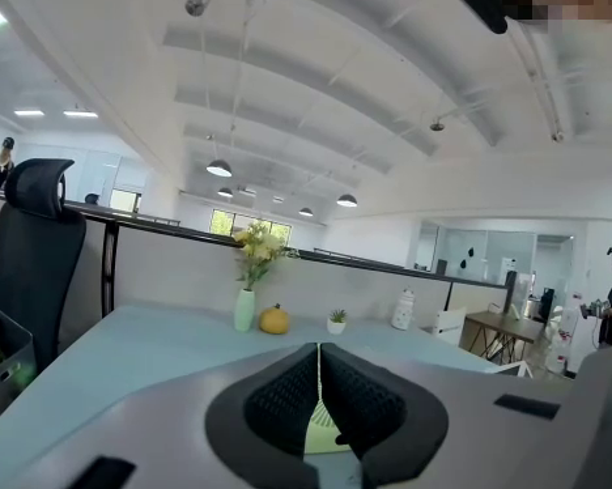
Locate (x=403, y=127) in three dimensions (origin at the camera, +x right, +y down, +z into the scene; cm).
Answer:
(192.2, -235.8, 334.7)

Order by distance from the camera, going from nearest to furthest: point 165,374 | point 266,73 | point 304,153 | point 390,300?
1. point 165,374
2. point 390,300
3. point 266,73
4. point 304,153

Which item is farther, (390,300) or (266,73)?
(266,73)

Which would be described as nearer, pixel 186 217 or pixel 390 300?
pixel 390 300

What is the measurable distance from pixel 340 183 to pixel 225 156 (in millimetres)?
3522

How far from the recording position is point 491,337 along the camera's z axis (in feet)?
3.767

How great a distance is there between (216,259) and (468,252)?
575.9 cm

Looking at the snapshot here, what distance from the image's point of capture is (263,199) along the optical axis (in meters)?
5.929

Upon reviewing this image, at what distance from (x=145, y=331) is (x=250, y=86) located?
13.171ft

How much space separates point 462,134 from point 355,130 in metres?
2.156

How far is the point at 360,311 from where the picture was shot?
0.851 m

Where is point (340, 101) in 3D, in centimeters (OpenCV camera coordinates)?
(56.0, -242.1, 287.0)

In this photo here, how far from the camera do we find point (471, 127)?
2324 millimetres

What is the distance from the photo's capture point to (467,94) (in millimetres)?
1943

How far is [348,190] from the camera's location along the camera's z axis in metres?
6.137

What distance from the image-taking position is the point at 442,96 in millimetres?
2070

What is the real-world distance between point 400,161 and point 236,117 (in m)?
4.009

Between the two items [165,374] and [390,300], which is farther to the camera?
[390,300]

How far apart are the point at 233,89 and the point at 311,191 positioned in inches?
147.34

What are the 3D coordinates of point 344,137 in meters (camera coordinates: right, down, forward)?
(0.864, -2.451, 4.147)

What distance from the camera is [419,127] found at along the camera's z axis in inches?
125.57

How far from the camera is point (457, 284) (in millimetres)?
1201

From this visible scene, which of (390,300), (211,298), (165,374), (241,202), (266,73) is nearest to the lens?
(165,374)
